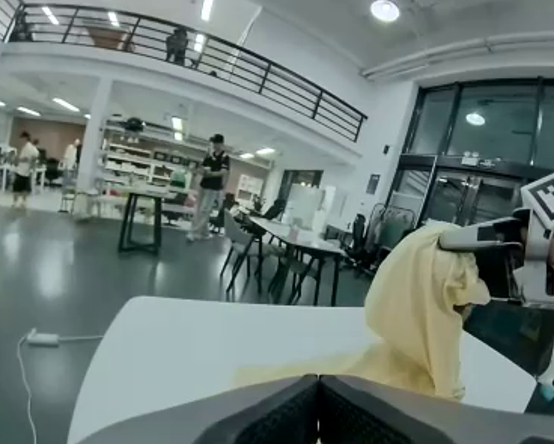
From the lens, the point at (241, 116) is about 453 cm away.
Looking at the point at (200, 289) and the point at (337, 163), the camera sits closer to the point at (200, 289).
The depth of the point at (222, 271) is 267 cm.
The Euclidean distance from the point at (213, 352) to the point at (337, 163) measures 617 cm.
